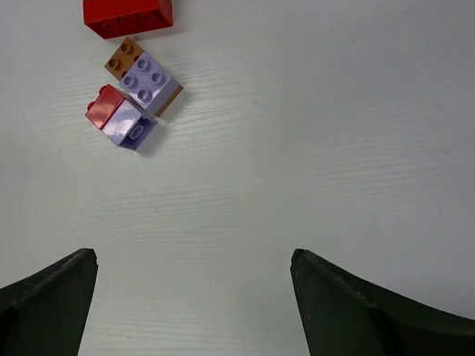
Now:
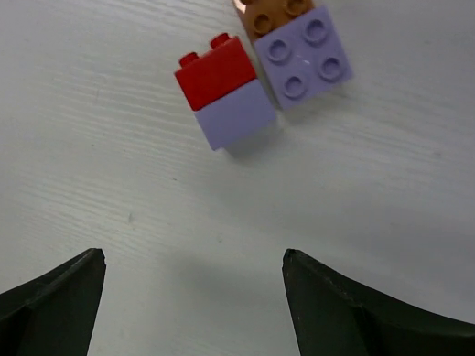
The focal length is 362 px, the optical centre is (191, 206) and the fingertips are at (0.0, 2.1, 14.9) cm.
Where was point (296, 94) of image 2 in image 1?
[145, 98]
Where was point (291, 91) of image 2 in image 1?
[142, 98]
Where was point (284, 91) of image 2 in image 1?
[139, 100]
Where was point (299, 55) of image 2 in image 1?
[139, 78]
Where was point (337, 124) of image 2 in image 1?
[192, 110]
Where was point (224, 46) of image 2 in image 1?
[104, 91]
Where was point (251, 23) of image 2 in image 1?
[120, 76]
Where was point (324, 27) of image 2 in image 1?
[145, 60]
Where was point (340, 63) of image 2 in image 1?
[160, 73]
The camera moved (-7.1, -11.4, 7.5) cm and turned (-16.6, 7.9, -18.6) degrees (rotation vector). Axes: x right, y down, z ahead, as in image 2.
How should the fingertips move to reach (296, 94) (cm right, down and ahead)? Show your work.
Match in image 1: (145, 98)
Lens distortion: small
With the camera's turn undone = (145, 98) rotated by (16.6, -7.9, 18.6) degrees = (145, -54)
Disparity in x = 145 − 296 = -151 px
Pixels from centre = 145 − 191 = -46 px
Depth = (focal length × move right − pixels from centre × move ahead) / disparity = (362 × (-7.1) − (-46) × 7.5) / (-151) = (-2570.2 − (-345)) / (-151) = -2225.2 / (-151) = 14.7 cm
Right of the camera = (x − centre x) × depth / focal length = (296 − 191) × 14.7 / 362 = 4.3 cm
Down from the camera = (y − centre y) × depth / focal length = (94 − 206) × 14.7 / 362 = -4.5 cm
Offset = (right, down, depth) − fingertips = (4.3, -4.5, 14.7) − (0.0, 2.1, 14.9) = (4.3, -6.6, -0.2) cm
Would the fingertips close on that exact spot? no
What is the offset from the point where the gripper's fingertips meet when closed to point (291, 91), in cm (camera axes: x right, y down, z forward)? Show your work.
Match in image 1: (142, 98)
Lens distortion: small
With the camera's turn undone = (142, 98) rotated by (16.6, -7.9, 18.6) degrees = (142, -55)
Disparity in x = 142 − 291 = -149 px
Pixels from centre = 142 − 191 = -49 px
Depth = (focal length × move right − pixels from centre × move ahead) / disparity = (362 × (-7.1) − (-49) × 7.5) / (-149) = (-2570.2 − (-367.5)) / (-149) = -2202.7 / (-149) = 14.8 cm
Right of the camera = (x − centre x) × depth / focal length = (291 − 191) × 14.8 / 362 = 4.1 cm
Down from the camera = (y − centre y) × depth / focal length = (91 − 206) × 14.8 / 362 = -4.7 cm
Offset = (right, down, depth) − fingertips = (4.1, -4.7, 14.8) − (0.0, 2.1, 14.9) = (4.1, -6.8, -0.1) cm
Would the fingertips close on that exact spot? no
